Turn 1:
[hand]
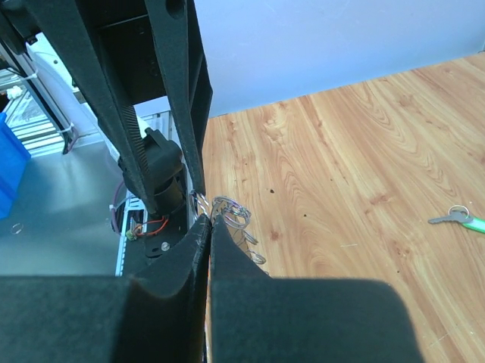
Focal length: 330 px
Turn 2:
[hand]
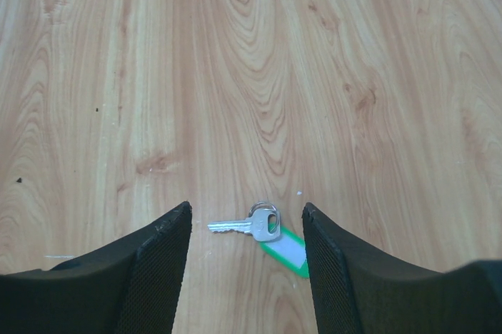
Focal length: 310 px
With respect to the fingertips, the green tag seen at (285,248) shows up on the right side of the frame.
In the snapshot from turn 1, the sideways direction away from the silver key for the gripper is left.
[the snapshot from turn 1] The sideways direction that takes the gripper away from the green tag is left.
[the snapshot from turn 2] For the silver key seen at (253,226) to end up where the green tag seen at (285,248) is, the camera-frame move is 22 mm right, 14 mm down and 7 mm back.
